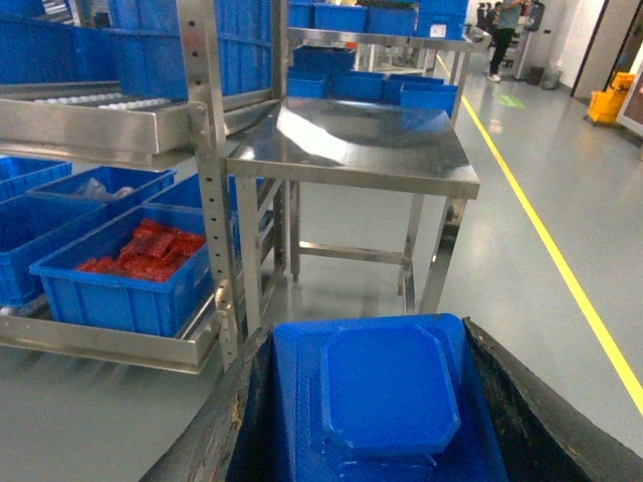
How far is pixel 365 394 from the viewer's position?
7.4 cm

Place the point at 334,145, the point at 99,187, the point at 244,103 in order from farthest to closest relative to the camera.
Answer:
1. the point at 99,187
2. the point at 244,103
3. the point at 334,145

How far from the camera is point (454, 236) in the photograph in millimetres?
915

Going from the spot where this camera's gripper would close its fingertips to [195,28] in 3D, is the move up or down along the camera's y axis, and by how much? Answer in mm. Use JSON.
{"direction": "up", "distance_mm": 417}

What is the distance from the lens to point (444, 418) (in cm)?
7.3

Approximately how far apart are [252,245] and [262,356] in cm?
95.1

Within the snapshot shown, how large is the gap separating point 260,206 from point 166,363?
1.516ft

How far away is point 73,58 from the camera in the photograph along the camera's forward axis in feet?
3.76

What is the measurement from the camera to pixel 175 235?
1303mm

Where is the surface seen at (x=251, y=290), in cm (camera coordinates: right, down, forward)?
(-21.2, 10.5, 109.7)

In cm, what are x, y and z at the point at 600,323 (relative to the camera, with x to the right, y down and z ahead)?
(113.0, 30.2, 169.1)

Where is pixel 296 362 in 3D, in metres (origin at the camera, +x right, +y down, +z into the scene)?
(-0.007, 0.023, 0.083)

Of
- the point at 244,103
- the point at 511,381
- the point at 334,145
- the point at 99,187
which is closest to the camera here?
the point at 511,381

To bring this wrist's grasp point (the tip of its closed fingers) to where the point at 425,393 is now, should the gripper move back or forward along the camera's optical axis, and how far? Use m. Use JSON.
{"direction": "back", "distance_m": 0.025}

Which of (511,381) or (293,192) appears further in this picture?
(293,192)

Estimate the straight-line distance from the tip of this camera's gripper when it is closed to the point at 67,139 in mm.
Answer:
802

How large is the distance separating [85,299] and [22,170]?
3.795 feet

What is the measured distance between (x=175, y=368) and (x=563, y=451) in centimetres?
108.6

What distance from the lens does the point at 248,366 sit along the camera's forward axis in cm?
7.5

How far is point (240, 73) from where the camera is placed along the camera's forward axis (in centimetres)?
118.9

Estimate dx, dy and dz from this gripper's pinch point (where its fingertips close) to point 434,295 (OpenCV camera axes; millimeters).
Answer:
(252, 88, 916)

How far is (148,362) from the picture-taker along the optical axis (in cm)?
102.4

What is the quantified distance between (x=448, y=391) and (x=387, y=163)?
2.837ft

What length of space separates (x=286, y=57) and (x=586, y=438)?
1465 mm

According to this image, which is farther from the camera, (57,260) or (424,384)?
(57,260)

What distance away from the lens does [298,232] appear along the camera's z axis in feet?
5.45
